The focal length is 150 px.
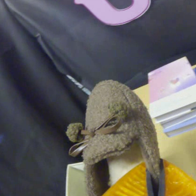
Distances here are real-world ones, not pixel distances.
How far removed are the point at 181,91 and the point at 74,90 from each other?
25.78 inches

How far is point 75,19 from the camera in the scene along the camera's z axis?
67.5 cm

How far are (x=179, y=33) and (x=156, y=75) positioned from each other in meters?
0.306

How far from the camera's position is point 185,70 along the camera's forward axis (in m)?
0.422

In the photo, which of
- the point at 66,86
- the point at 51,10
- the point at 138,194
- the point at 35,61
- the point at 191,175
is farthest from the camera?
the point at 66,86

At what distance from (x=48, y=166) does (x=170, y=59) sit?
2.772 ft

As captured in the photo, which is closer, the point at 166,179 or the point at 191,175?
the point at 166,179

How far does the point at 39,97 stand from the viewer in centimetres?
76.5

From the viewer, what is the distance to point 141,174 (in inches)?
4.16

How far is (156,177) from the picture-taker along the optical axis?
101mm

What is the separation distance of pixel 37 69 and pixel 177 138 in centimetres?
75.6

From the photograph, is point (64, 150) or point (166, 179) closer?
point (166, 179)

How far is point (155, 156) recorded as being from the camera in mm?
116

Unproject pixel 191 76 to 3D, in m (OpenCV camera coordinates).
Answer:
(0.267, -0.077, 0.384)

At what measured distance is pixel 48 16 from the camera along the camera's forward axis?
0.686 m

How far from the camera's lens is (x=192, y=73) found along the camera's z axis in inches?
15.32

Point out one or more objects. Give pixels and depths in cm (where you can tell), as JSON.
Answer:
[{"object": "fuzzy brown shoe", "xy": [116, 126]}, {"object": "white box", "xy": [74, 187], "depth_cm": 32.7}]

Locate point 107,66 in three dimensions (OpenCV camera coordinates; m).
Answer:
(0.044, -0.194, 0.825)
